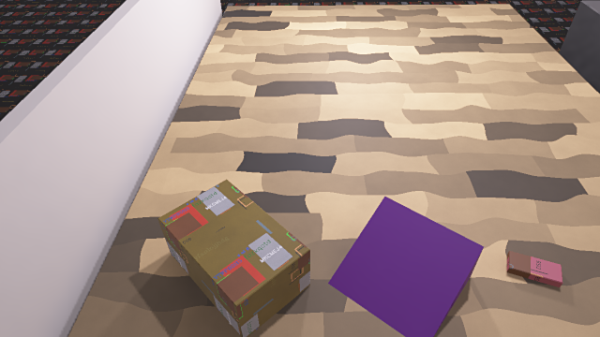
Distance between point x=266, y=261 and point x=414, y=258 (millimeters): 159
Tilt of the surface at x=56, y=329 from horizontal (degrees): 90
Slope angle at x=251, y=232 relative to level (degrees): 0
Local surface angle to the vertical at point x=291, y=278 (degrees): 0
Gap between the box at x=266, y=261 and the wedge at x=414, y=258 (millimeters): 19
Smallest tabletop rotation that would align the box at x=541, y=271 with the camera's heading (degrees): 67
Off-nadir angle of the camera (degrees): 49
